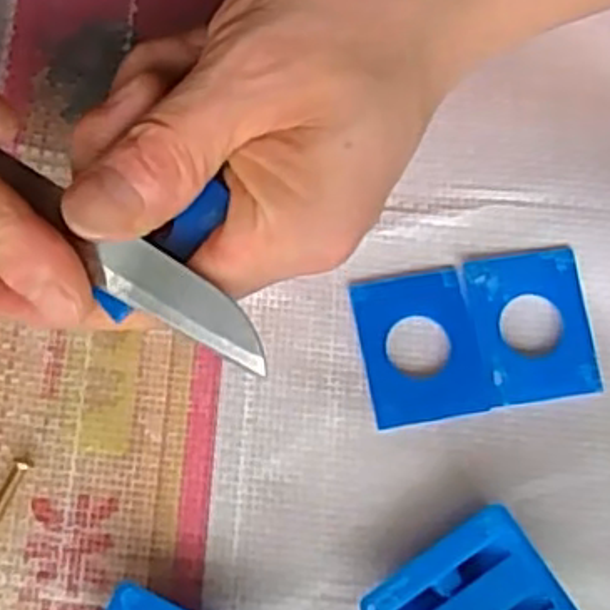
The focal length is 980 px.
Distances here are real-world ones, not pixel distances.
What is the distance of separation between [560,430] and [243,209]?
0.11m

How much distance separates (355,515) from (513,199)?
100 millimetres

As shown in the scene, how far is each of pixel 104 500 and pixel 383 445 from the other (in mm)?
77

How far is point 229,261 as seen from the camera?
228 mm

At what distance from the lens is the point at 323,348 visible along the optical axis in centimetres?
27.9

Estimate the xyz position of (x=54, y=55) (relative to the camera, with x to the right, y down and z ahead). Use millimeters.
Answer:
(-78, -77, 293)

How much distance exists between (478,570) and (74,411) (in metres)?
0.11

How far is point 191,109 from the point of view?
220mm

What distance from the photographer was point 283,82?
0.702 ft

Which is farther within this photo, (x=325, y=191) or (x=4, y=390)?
(x=4, y=390)

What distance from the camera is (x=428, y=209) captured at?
28.8 centimetres

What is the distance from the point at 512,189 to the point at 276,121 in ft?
0.31

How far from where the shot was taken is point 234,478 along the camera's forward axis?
272 millimetres

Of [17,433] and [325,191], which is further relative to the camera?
[17,433]

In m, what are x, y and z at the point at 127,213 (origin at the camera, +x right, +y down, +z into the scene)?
(-0.041, -0.021, 0.224)

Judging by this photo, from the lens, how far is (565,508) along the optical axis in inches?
10.75

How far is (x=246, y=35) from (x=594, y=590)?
169 mm

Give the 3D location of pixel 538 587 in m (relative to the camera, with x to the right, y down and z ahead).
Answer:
(0.058, 0.069, 0.254)

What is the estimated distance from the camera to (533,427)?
0.910 ft

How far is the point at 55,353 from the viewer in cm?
27.6
